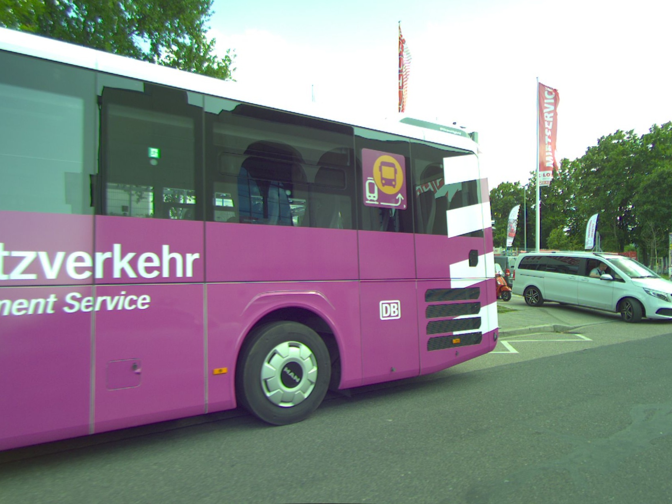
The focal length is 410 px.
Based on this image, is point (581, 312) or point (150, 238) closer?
point (150, 238)

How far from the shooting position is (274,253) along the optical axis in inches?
157

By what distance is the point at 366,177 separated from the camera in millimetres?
4630

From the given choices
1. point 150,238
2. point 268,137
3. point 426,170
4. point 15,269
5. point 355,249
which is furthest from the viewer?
point 426,170

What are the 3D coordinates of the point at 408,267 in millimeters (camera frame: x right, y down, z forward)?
(847, 175, 4870)

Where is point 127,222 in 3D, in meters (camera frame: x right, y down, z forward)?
(-1.69, -0.23, 3.32)

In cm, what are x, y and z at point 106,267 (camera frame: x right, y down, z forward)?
(-179, 12, 319)

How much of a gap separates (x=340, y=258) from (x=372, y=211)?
87 centimetres

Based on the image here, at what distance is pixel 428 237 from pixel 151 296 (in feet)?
10.5

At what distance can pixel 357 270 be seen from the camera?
4472 mm

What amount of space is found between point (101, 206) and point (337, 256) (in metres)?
2.22

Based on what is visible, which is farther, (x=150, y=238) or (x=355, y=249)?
(x=355, y=249)

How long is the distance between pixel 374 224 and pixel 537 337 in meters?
5.77

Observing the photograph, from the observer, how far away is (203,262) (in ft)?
11.8

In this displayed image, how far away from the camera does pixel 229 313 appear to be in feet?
12.0

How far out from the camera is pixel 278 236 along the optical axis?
4020mm

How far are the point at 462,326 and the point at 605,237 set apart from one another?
7259 cm

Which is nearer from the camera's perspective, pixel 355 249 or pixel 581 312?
pixel 355 249

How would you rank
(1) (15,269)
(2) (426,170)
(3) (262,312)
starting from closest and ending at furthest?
(1) (15,269), (3) (262,312), (2) (426,170)

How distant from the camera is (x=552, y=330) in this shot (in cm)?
999

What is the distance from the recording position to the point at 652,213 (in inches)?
1723

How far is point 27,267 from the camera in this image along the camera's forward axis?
9.66ft

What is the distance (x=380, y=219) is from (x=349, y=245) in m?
0.66
